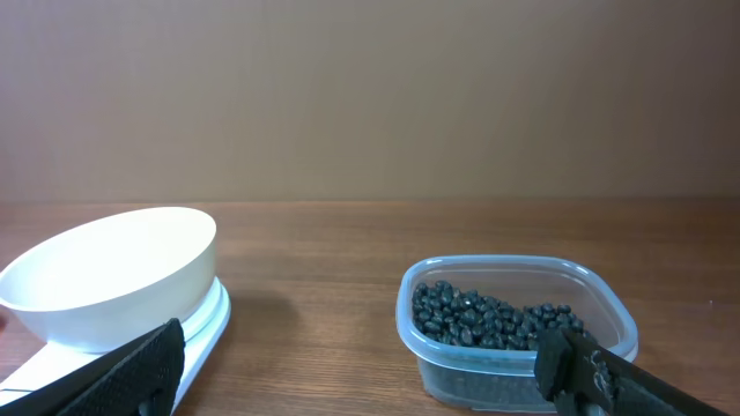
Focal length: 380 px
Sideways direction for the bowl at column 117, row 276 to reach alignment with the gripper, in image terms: right.
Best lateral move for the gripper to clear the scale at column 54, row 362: right.
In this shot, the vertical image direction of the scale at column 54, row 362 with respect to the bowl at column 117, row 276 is down.
